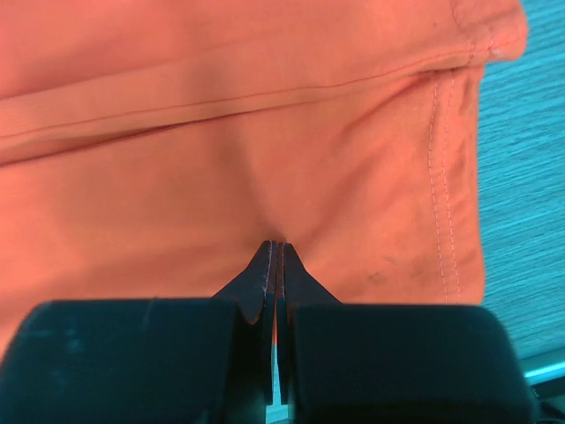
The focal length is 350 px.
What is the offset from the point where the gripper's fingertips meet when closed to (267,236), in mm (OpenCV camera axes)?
(-5, -7, 4)

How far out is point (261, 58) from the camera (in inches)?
5.00

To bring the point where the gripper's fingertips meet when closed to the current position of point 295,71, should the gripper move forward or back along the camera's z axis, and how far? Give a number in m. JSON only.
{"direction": "back", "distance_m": 0.022}

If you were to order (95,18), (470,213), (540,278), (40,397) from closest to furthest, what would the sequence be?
(40,397) → (95,18) → (470,213) → (540,278)

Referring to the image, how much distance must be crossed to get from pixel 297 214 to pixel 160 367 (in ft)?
0.40

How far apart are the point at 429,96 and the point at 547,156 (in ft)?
0.23

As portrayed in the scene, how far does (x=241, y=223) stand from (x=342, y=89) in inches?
2.71

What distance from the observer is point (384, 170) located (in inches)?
5.72

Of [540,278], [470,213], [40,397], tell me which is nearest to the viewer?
[40,397]

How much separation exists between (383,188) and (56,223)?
0.14 meters

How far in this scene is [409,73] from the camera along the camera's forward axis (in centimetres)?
12.9

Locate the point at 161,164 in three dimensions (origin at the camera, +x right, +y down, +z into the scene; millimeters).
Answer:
(-50, -19, 141)

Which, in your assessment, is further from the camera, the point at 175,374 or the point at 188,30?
the point at 188,30

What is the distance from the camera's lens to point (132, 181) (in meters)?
0.14

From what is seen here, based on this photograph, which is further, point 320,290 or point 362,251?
point 362,251

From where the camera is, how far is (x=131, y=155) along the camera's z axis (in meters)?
0.14

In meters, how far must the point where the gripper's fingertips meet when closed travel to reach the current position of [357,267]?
0.04

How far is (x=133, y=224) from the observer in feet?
0.48

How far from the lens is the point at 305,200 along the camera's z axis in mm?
148

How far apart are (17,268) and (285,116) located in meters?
0.13

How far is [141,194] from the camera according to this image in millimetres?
144

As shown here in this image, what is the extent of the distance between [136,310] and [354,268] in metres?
0.13

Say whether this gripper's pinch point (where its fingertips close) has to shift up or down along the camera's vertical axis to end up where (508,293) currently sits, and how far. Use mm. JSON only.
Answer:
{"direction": "down", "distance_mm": 25}

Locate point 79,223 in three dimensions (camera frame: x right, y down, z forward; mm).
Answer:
(-87, 5, 146)

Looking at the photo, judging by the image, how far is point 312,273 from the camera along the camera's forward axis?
15.7cm

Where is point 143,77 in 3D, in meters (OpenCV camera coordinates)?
(-0.052, -0.050, 0.127)

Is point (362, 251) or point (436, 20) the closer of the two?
point (436, 20)
